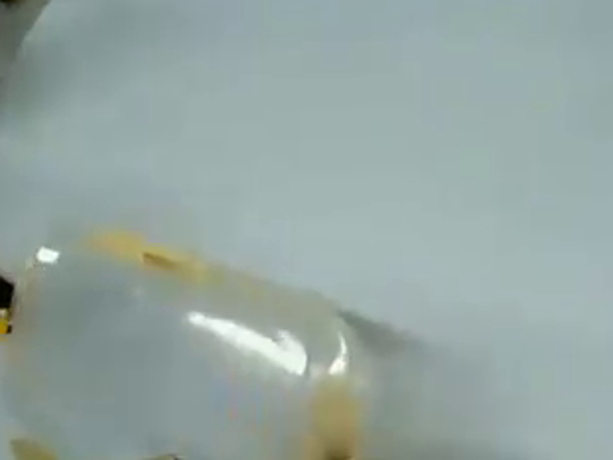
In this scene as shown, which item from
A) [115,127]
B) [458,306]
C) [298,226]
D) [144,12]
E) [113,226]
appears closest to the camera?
[458,306]

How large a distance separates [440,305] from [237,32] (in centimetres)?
25.1

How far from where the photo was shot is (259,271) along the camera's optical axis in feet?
0.719

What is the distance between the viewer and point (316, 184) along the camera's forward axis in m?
0.225

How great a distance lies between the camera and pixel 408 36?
9.44 inches

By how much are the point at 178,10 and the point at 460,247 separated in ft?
1.100

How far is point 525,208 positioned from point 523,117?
0.052m

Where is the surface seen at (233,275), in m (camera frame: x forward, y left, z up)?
(0.223, 0.039, -0.024)

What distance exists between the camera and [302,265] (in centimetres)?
21.1

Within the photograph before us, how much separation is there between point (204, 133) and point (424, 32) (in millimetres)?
160

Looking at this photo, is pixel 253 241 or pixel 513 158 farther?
pixel 253 241

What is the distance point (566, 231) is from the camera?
168mm

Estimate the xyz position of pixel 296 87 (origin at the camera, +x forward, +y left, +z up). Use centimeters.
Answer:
(25.6, 0.5, 9.1)

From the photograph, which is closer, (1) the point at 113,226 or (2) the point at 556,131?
(2) the point at 556,131

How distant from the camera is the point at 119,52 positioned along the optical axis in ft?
1.205

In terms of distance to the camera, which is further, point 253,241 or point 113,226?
point 113,226

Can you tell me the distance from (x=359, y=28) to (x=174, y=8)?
0.681 ft

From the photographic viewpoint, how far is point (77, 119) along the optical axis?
353mm

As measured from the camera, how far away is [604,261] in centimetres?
15.7

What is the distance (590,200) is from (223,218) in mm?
200

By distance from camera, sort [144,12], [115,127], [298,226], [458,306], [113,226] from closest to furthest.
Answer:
[458,306] < [298,226] < [113,226] < [115,127] < [144,12]

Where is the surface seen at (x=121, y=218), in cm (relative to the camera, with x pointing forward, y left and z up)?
(27.6, 13.0, 1.1)

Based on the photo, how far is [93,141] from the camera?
0.326 m
